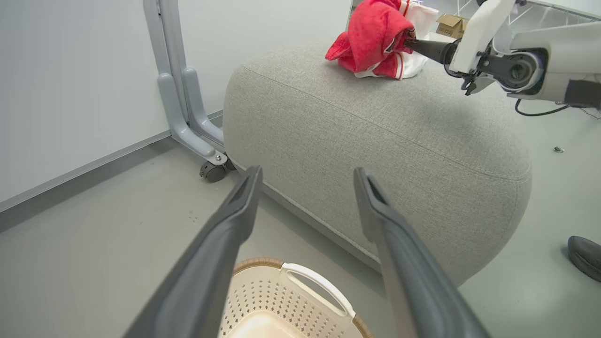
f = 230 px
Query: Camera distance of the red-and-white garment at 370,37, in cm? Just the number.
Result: 32.9
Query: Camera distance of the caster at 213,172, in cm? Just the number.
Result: 61.8
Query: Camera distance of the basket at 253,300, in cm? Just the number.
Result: 37.6
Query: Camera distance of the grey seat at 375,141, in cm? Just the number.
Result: 32.8
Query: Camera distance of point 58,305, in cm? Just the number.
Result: 36.7
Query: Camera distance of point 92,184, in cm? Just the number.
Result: 56.6
